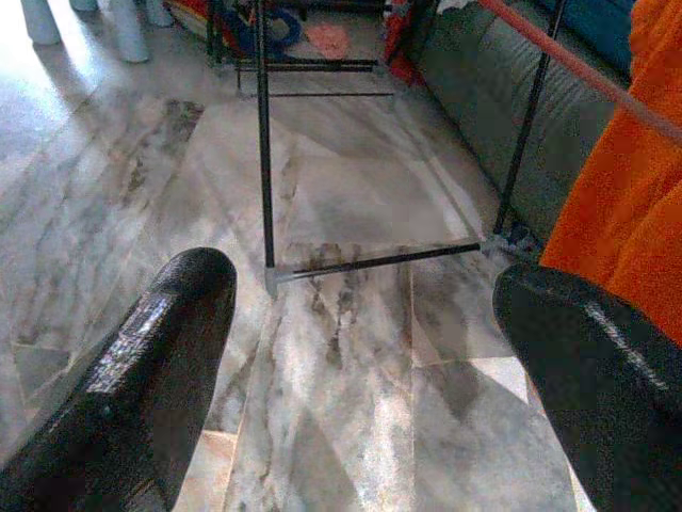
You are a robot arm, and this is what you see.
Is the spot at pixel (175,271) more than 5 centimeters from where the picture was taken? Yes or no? yes
